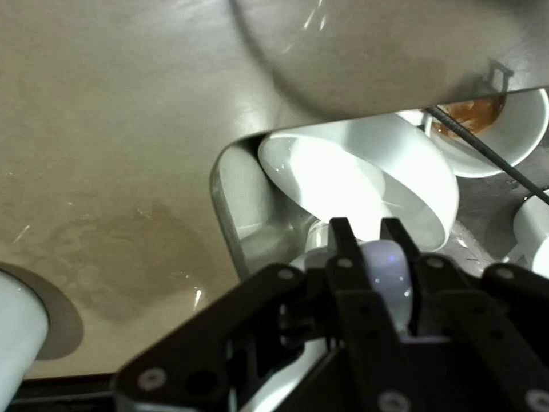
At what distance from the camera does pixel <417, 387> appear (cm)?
Approximately 7.2 centimeters.

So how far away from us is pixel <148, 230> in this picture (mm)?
Approximately 242 millimeters.

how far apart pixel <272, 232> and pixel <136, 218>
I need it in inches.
Approximately 7.0 inches.

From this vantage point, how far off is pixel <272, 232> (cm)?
Approximately 39.8 centimeters.

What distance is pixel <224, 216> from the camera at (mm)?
Approximately 239 millimeters.

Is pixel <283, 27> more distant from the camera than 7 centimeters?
Yes.

